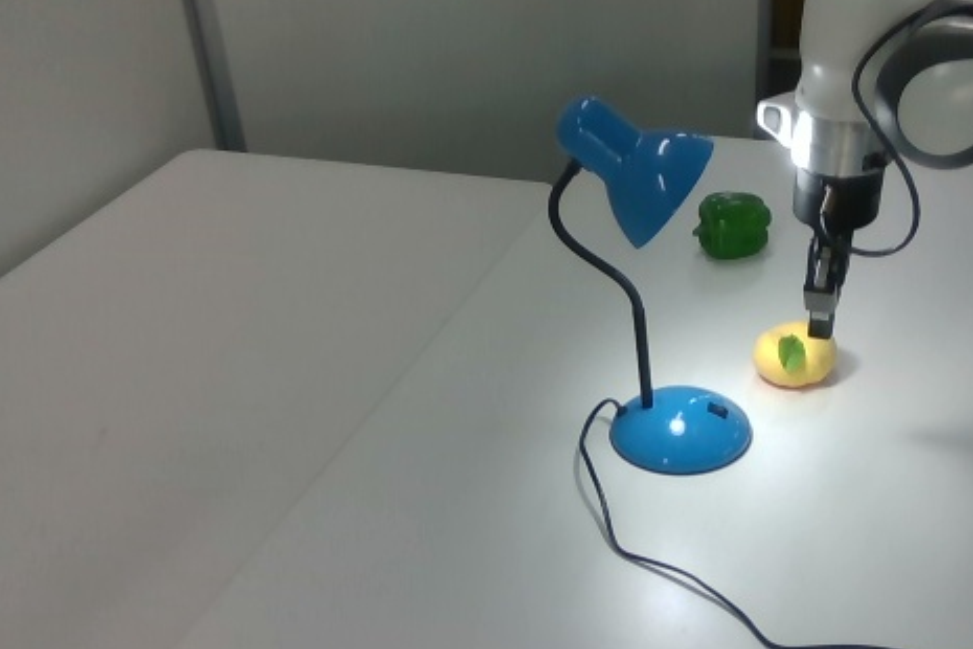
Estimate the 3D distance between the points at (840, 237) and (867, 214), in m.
0.029
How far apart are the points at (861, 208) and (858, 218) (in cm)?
0.9
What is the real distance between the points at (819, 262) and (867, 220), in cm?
5.3
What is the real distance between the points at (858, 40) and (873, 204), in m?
0.153
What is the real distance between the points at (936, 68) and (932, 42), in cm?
1.9
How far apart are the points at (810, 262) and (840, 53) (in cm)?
20.3
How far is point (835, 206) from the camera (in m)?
1.072
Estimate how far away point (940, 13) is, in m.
0.939
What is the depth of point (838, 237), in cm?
109.0
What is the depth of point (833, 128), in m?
1.022
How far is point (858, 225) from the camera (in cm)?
108.6
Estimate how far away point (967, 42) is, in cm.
88.2
